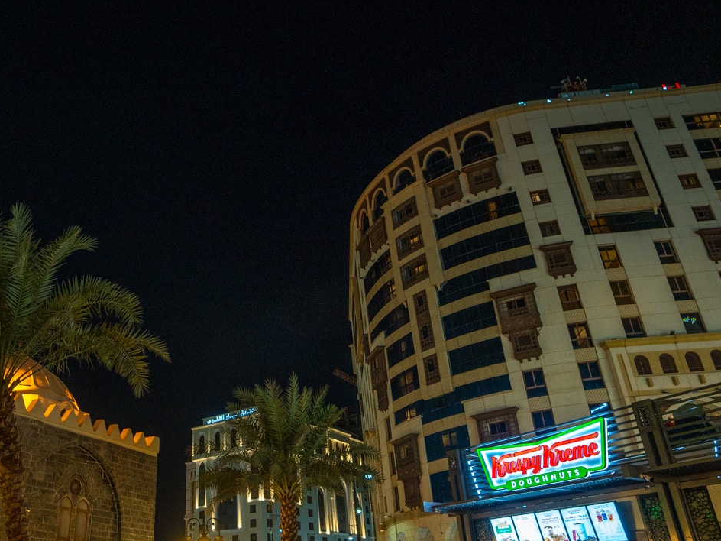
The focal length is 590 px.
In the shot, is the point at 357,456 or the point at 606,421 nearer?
the point at 606,421

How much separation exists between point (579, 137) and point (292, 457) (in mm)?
30956

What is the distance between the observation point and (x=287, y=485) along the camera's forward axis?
20734 millimetres

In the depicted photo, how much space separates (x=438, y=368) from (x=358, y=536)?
41.8 feet

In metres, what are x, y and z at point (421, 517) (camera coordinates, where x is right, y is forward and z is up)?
(3.67, 36.85, -15.50)

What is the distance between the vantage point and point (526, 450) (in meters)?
12.7

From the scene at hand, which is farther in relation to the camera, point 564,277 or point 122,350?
point 564,277

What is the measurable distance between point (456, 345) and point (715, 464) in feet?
93.7

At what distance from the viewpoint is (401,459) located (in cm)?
4034

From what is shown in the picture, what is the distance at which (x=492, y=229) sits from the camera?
133ft

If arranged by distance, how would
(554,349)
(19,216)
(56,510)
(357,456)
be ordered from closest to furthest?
(19,216) < (56,510) < (357,456) < (554,349)

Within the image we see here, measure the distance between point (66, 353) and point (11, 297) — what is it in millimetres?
1678

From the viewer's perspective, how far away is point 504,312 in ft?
124

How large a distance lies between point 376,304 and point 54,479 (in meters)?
31.0

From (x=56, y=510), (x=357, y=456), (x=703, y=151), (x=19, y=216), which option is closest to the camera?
(x=19, y=216)

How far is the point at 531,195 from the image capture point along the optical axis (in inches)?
1602

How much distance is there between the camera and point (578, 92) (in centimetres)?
4770

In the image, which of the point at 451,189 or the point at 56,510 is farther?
the point at 451,189

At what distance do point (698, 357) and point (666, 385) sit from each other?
252cm

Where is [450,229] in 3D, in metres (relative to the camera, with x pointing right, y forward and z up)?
(6.01, 42.58, 2.74)

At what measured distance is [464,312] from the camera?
3937cm

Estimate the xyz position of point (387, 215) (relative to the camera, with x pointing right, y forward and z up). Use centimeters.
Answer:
(189, 4686, 421)

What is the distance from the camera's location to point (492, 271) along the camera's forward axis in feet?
129
